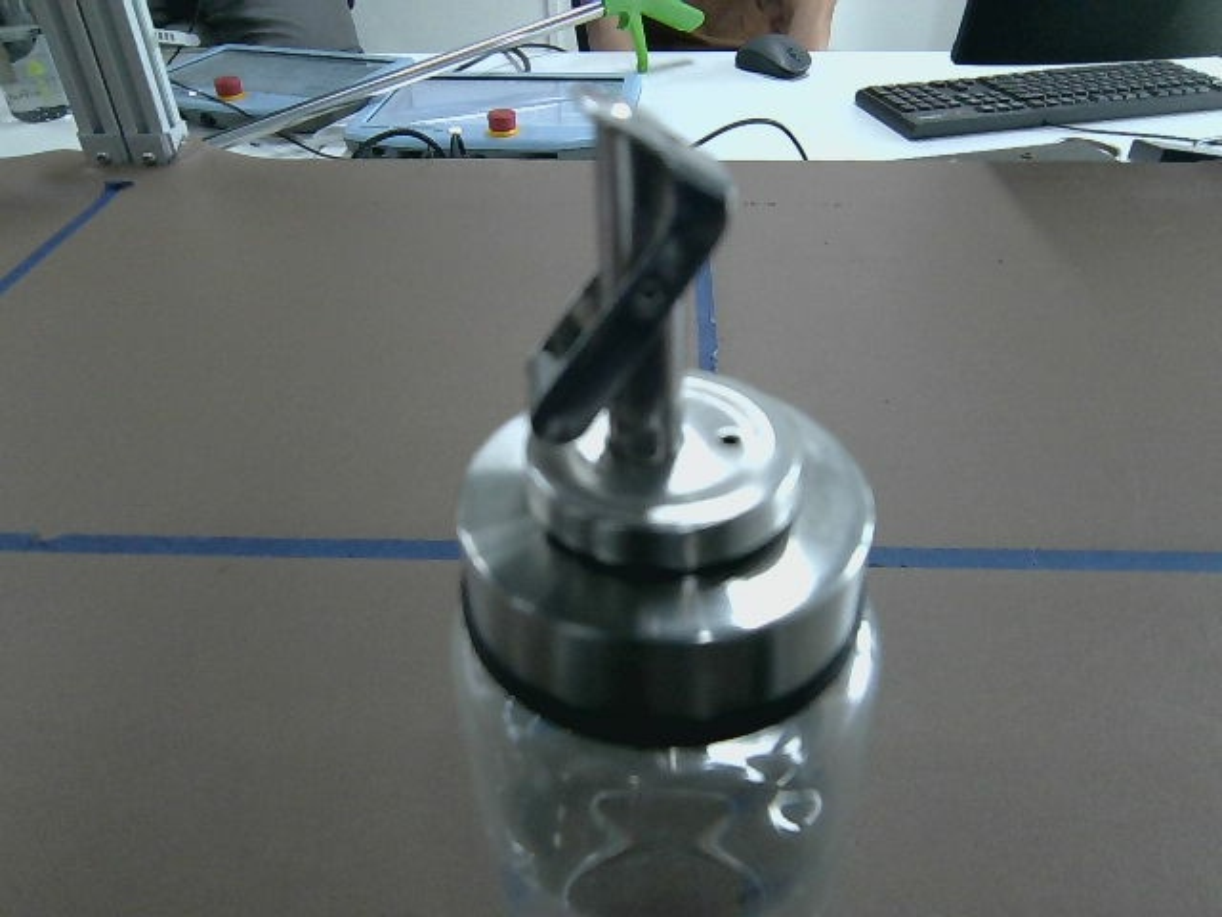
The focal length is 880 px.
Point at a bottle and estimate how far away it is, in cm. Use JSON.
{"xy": [669, 631], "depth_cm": 9.1}
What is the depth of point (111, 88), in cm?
59.5
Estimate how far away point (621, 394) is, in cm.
9.7
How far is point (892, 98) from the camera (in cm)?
101.0
